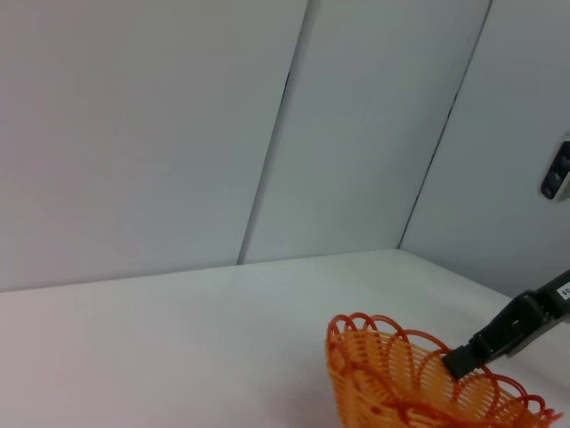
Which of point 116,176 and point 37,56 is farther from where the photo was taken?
point 116,176

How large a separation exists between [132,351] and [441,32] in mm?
580

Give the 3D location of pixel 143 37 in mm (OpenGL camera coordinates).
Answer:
(-102, 135, -412)

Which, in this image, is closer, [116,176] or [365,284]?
[116,176]

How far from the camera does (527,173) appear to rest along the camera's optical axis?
2.648 feet

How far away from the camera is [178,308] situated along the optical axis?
0.466 metres

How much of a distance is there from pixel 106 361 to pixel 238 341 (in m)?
0.111

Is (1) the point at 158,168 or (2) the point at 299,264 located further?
(2) the point at 299,264

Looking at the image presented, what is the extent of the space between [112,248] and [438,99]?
21.35 inches

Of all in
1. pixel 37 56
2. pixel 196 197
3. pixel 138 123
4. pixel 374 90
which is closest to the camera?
pixel 37 56

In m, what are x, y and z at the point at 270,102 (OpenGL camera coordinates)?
(-0.009, 0.113, -0.540)

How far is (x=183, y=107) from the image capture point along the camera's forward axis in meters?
0.463

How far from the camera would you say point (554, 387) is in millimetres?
535

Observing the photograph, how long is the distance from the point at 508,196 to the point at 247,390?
1.968 feet

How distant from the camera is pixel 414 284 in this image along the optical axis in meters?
0.740

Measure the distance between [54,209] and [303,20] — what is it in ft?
0.948

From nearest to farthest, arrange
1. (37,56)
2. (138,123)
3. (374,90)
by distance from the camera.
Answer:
(37,56) < (138,123) < (374,90)

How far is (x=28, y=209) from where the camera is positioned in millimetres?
400

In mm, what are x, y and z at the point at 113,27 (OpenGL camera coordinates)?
(-118, 135, -391)

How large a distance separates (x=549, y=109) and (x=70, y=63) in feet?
2.194

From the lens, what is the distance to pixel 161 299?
0.473 metres

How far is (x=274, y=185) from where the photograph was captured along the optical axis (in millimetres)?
599

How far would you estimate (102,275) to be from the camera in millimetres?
475
